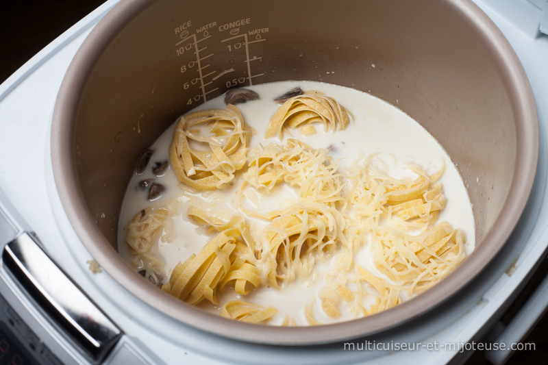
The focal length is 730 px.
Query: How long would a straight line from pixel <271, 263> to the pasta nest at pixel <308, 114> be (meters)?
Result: Roughly 0.113 m in a straight line.
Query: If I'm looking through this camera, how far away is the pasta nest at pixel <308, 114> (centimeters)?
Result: The camera is 48.5 cm from the pasta nest at pixel <308, 114>.
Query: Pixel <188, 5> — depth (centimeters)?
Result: Depth: 44.3 cm.
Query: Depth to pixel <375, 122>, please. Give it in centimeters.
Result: It's 49.2 cm away.
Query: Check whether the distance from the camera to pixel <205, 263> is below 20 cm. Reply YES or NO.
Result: NO
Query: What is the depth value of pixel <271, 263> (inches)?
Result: That's 16.7 in.
